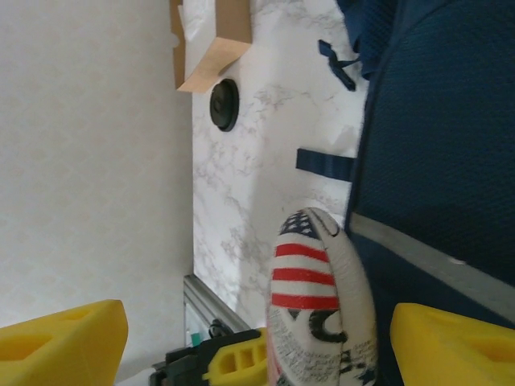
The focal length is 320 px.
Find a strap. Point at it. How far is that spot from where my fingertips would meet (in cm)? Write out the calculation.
Where the fingertips would meet: pixel (259, 317), depth ≈ 9.3 cm
Strap: pixel (327, 165), depth ≈ 33.5 cm
Ahead = object depth - fingertip depth = 33.5 - 9.3 = 24.2 cm
Right of the fingertips ≈ 7.4 cm
Down from the fingertips ≈ -6.8 cm
Straight-line distance = sqrt(ahead^2 + right^2 + down^2) = sqrt(24.2^2 + 7.4^2 + (-6.8)^2) = 26.2 cm
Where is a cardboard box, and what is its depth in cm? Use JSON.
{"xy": [231, 42], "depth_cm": 45.3}
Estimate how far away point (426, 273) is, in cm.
11.6
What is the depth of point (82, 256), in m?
0.696
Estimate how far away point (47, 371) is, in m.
0.061
